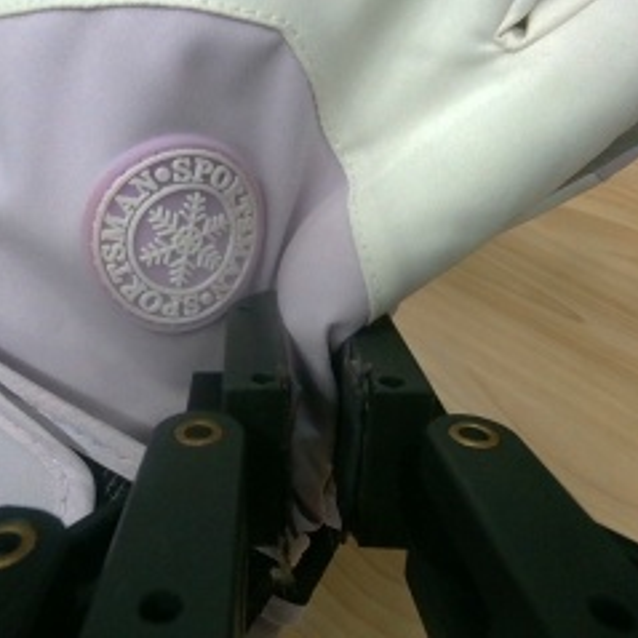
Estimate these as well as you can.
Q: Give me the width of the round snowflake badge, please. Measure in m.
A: 0.026 m, roughly.
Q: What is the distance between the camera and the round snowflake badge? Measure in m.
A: Roughly 0.090 m.
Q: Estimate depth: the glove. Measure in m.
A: 0.087 m, roughly.
